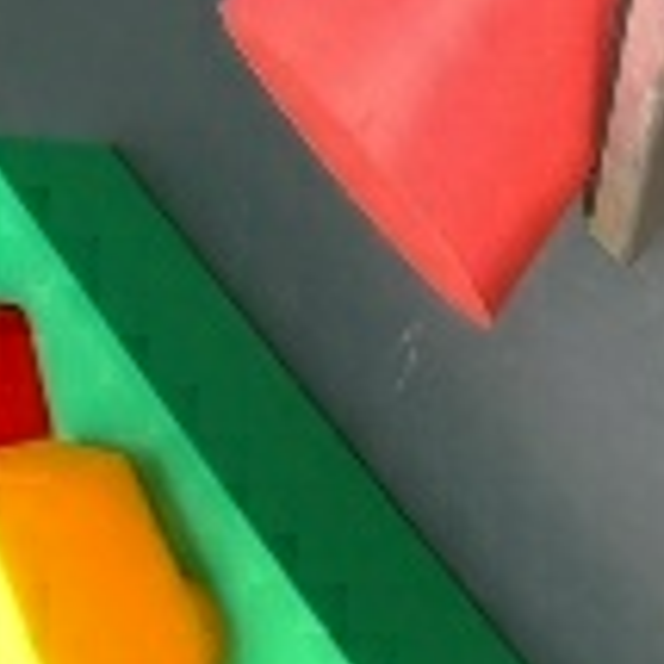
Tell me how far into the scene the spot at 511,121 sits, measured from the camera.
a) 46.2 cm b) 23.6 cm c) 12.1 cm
c
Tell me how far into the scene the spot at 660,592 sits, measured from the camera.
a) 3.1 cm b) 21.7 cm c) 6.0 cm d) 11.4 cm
b
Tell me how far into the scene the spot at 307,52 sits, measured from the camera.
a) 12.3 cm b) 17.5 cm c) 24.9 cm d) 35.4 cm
a
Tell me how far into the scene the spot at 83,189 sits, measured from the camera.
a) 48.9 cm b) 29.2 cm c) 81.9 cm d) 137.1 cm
b
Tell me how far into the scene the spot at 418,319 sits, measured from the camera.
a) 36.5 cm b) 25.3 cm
b
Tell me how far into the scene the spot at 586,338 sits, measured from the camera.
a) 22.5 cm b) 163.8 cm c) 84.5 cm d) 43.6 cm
a
